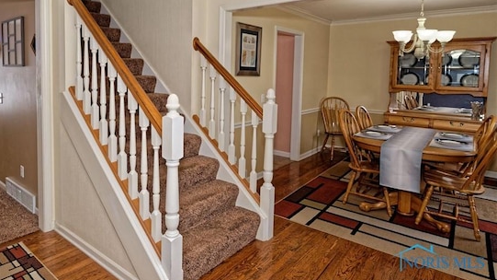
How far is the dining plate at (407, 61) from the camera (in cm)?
504.7
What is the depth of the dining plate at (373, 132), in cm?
368.0
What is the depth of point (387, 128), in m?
4.059
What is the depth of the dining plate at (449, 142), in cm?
321.7
